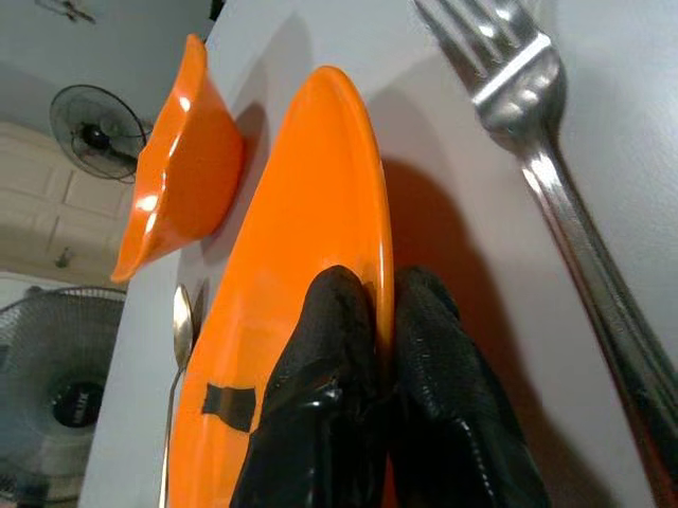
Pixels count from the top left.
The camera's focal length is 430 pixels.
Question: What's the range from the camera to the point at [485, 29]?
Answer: 118 millimeters

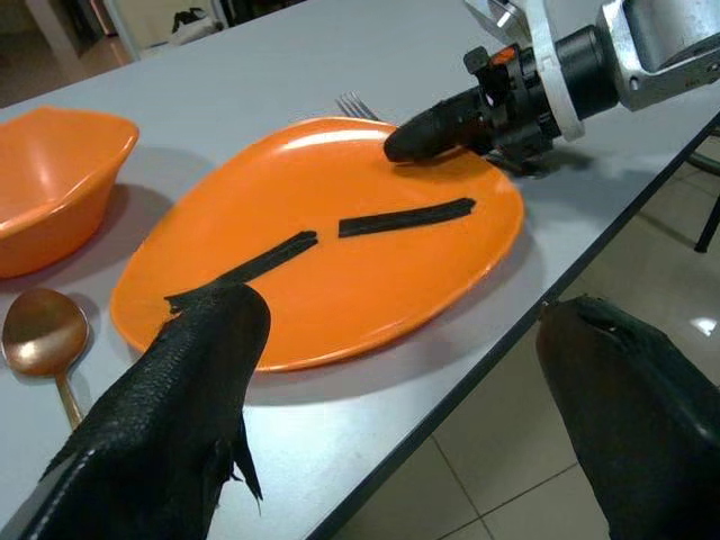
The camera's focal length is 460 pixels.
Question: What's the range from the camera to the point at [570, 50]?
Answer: 238 millimeters

